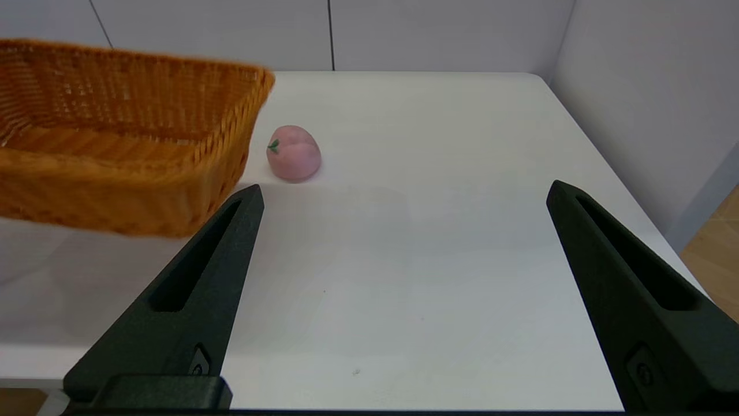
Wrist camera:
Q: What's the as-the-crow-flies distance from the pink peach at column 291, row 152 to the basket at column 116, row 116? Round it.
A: About 19 cm apart.
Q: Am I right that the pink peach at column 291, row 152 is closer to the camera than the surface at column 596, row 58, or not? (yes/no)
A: Yes.
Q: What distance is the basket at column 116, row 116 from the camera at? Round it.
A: Close to 39 cm.
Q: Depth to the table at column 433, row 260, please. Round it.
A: 33 cm from the camera.
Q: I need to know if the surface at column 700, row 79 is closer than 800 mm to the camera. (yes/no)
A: Yes.
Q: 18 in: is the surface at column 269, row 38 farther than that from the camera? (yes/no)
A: Yes.
